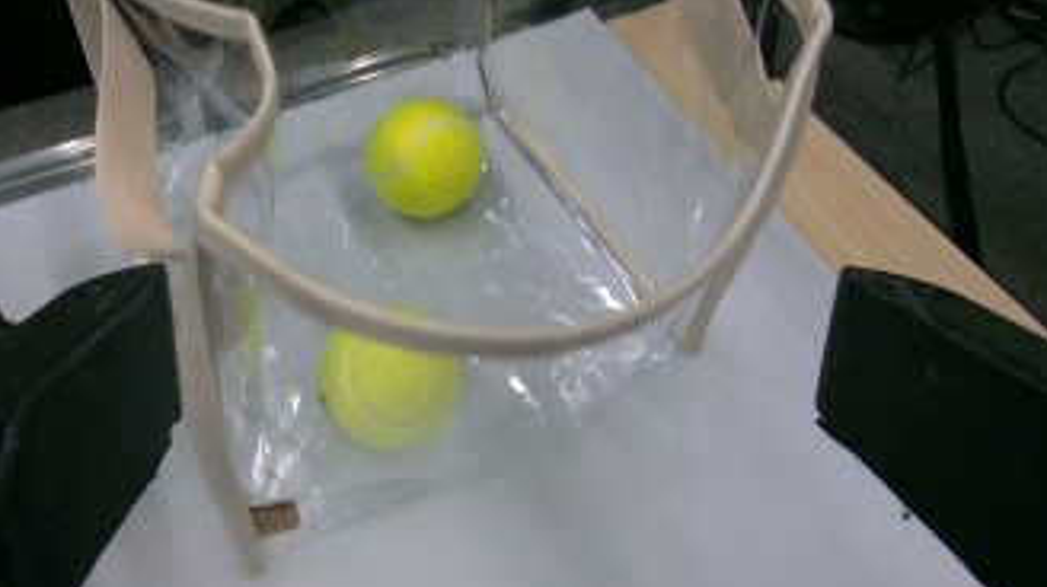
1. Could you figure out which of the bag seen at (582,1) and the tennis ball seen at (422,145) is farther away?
The bag.
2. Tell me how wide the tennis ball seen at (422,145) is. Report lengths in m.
~0.064 m.
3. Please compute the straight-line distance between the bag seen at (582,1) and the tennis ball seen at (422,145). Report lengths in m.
~0.227 m.
